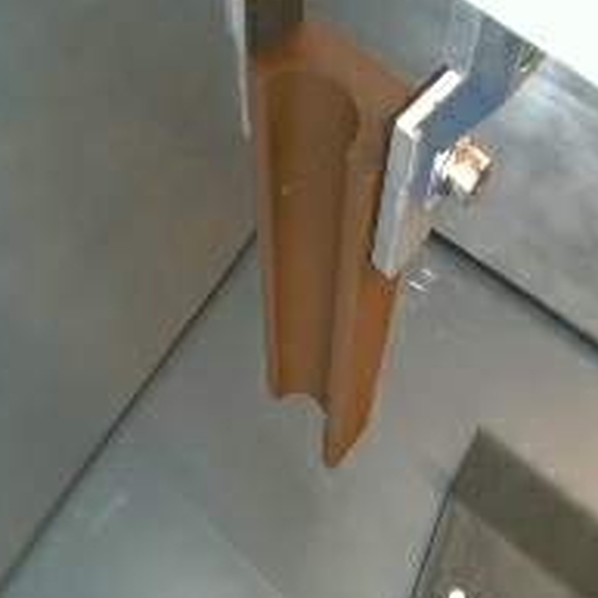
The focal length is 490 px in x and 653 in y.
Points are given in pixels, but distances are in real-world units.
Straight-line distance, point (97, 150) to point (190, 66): 0.089 m.
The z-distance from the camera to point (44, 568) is 0.302 m.
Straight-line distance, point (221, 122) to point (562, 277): 0.286 m.
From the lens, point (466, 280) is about 0.409 m away.
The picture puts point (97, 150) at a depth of 0.319 m.
